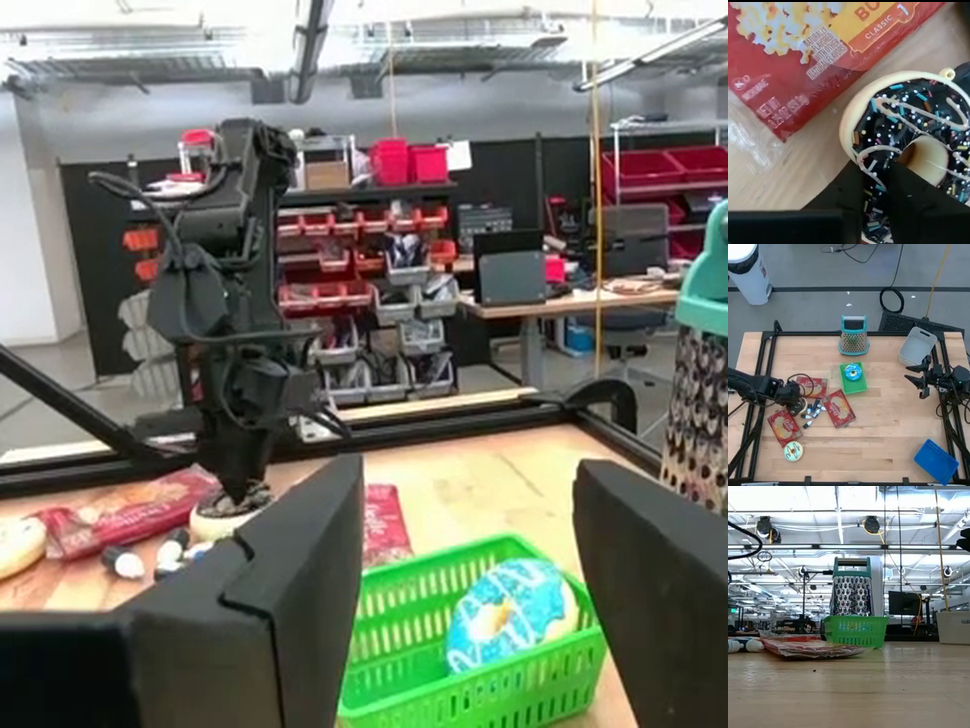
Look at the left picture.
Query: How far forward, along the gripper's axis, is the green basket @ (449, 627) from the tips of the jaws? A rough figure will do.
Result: Approx. 20 centimetres.
